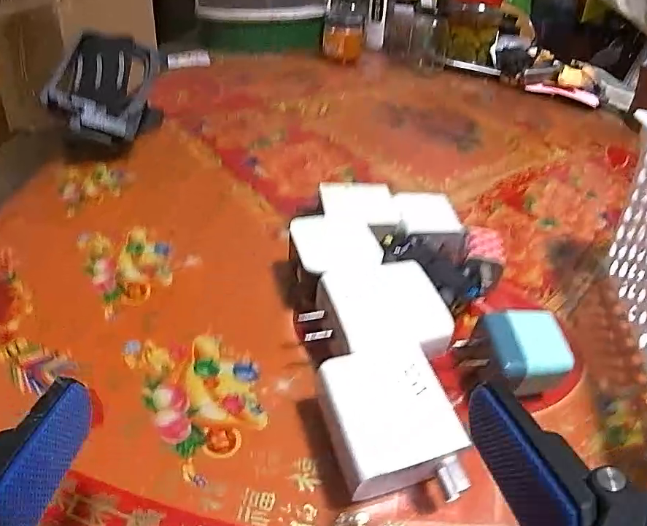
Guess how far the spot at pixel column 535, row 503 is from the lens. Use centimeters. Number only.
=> 7.5
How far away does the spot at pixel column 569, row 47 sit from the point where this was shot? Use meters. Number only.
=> 1.200
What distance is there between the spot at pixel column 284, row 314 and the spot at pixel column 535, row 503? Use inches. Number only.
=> 8.9
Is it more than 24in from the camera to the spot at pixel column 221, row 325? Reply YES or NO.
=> NO
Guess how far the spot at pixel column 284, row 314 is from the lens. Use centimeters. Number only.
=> 29.0
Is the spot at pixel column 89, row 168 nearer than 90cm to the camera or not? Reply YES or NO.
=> YES
